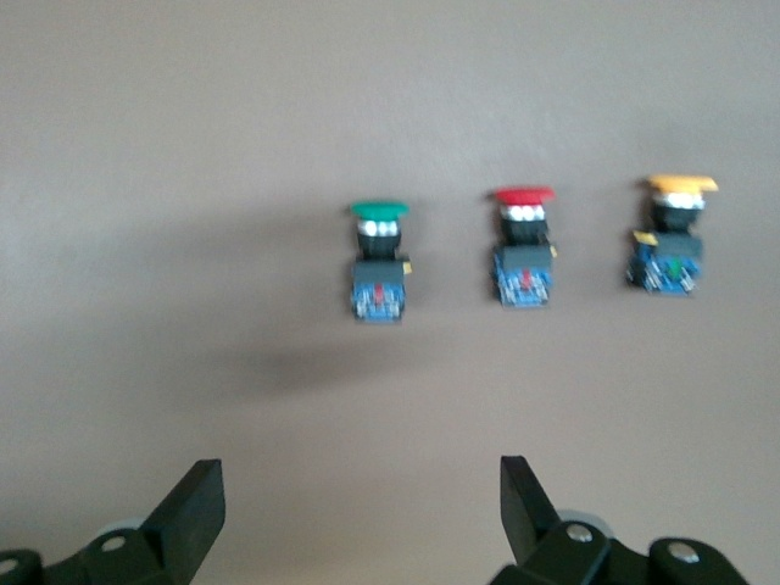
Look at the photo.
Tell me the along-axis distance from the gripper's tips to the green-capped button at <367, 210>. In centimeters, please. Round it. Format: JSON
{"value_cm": 15}
